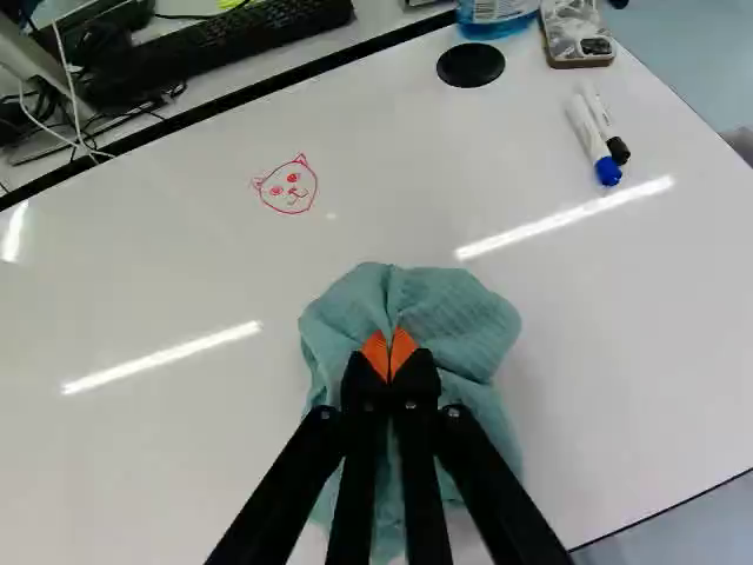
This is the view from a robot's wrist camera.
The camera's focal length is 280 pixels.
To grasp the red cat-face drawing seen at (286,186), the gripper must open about three inches.
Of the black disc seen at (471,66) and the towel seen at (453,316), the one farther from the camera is the black disc.
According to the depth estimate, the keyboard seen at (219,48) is seventeen inches from the camera.
